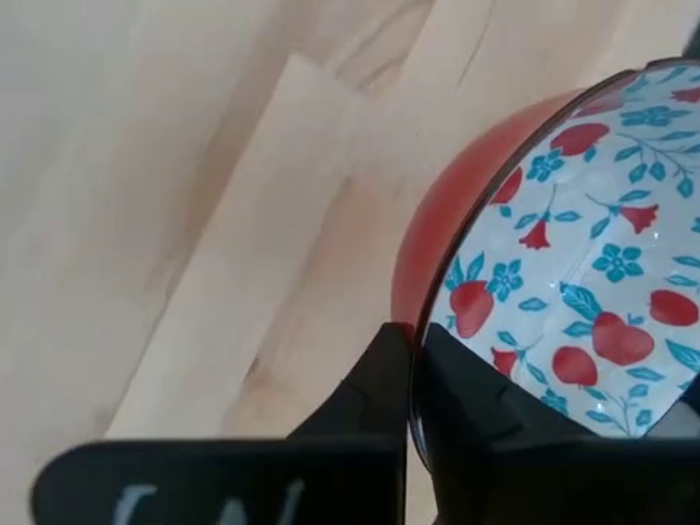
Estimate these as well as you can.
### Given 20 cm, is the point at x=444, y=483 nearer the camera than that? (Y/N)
Y

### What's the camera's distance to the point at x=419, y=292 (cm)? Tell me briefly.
The camera is separated from the point at x=419, y=292 by 9.8 cm.

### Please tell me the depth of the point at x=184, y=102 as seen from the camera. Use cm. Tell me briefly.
The range from the camera to the point at x=184, y=102 is 19.5 cm.

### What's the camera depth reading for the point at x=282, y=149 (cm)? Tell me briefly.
The point at x=282, y=149 is at a depth of 21.1 cm.

